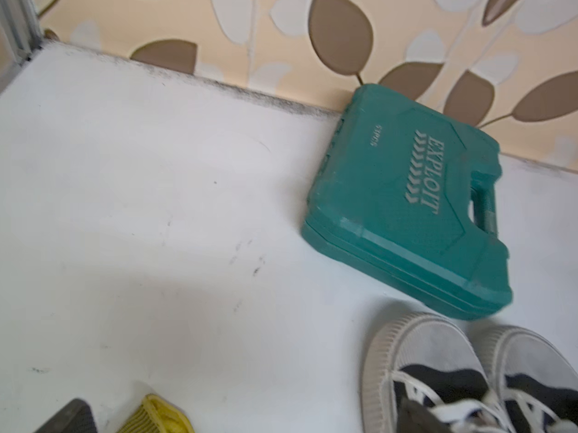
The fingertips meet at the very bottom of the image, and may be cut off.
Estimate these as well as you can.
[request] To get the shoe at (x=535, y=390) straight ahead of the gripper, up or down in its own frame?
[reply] Down
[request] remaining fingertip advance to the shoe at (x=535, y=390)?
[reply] Around 0.10 m
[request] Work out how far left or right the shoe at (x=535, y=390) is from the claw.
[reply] Right by 0.22 m
